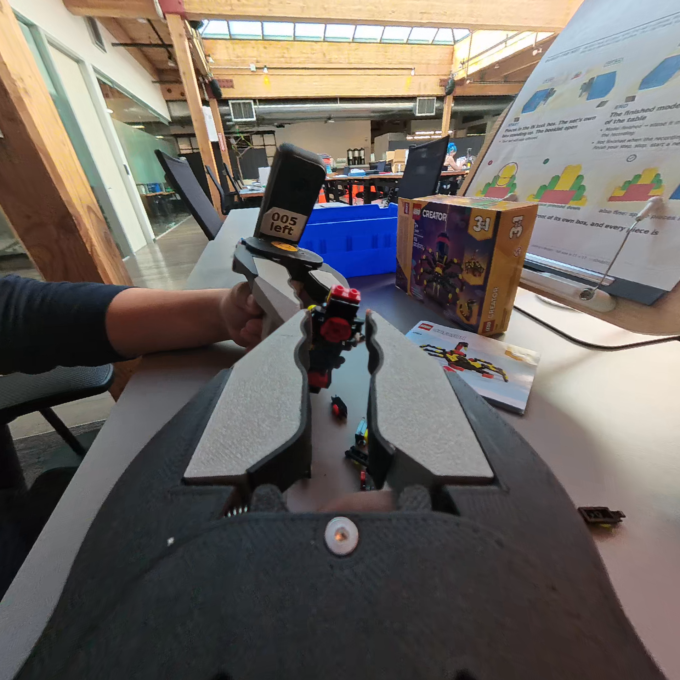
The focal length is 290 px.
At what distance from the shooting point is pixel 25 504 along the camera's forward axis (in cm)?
31.7

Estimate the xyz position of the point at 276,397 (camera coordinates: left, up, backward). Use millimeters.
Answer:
(18, -17, -83)

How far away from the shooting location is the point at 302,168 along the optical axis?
0.791ft

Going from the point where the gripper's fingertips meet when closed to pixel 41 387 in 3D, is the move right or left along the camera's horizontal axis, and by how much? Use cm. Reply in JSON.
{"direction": "left", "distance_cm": 39.5}

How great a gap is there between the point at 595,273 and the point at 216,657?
35.9cm

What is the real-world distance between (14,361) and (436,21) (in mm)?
6424

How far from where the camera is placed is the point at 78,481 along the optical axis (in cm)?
20.2

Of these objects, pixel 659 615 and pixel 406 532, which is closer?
pixel 406 532

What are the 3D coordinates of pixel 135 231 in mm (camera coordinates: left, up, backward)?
(3225, 1717, -4499)

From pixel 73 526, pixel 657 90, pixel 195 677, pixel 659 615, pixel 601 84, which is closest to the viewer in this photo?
pixel 195 677

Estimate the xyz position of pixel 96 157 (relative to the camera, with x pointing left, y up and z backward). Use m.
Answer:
(3.182, 2.386, -3.728)

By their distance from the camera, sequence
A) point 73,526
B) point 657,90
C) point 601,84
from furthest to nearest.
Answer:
1. point 601,84
2. point 657,90
3. point 73,526

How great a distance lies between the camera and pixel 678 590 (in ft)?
0.445

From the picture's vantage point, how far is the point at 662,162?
0.247 meters

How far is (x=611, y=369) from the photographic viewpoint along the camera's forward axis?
0.276 meters

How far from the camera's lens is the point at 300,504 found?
0.591 feet

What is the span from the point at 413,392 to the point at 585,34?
529mm

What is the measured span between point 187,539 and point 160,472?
2.0 cm

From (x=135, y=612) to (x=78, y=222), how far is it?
1191 mm

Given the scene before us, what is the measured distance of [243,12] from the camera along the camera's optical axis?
3.944 m

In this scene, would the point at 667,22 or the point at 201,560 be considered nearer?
the point at 201,560

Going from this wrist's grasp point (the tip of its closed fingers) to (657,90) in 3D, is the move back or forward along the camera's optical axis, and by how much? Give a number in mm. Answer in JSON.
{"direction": "forward", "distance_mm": 108}

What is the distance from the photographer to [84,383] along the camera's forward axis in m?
0.392

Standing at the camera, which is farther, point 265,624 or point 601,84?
point 601,84

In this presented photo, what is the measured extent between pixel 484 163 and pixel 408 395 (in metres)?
0.474

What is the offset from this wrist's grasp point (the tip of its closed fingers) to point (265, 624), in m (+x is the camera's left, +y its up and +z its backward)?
(0.010, -0.054, 0.112)

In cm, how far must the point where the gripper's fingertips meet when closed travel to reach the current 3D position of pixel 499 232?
21.5
